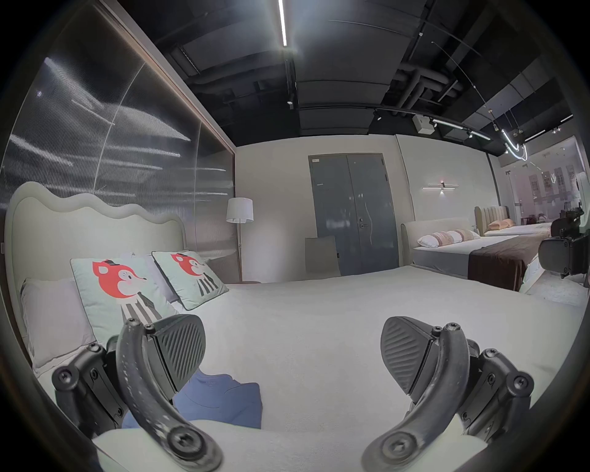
From this vantage point, how far off is the spot at 246,221 (feet)? No need to be exact. Spell it out. Eight feet.
Under 7.1 feet from the camera, the spot at 317,170? True or false? False.
how far away is the spot at 279,210 from the camera in this shot
Give it in feet. No need to be exact. Spell it out. Ten feet.
Is the spot at 230,355 less than 1 foot away from where the picture was taken? True or false? False.
Camera distance of the spot at 238,168 (feet)? No need to be exact. Spell it out. Ten feet.
Could you work out the distance between the spot at 230,355 and the spot at 279,210 (feet)? No need to be exact. Spell it out. Nine feet.
What is the distance between the camera and the spot at 392,175 (feet)? No need to be exact. Spell it out. Nine feet.
Estimate the distance from the camera to the spot at 285,216. Give it in feet. No need to be exact. Spell it out. Nine feet.
